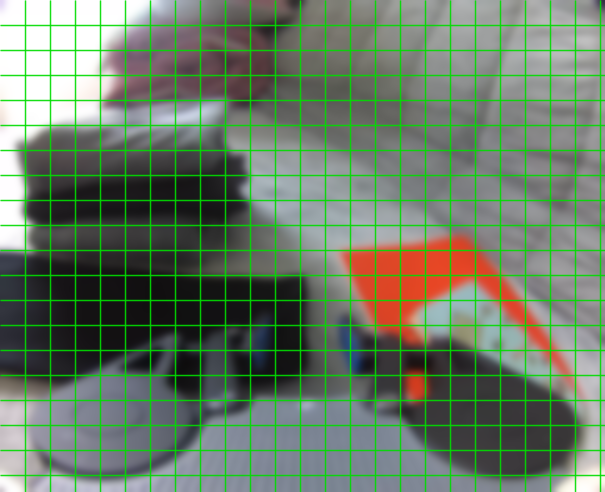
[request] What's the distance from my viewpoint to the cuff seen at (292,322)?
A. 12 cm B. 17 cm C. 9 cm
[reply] B
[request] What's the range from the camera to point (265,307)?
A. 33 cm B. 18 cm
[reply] B
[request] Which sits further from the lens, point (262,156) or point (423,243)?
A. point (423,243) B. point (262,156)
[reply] B
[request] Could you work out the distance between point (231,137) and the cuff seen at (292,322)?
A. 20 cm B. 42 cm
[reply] B
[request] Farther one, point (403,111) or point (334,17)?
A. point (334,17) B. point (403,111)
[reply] A
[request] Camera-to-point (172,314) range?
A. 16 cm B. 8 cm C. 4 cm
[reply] A
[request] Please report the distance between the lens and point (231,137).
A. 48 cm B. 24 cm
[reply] A
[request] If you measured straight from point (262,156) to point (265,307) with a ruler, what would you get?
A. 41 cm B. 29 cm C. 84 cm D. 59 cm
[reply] B
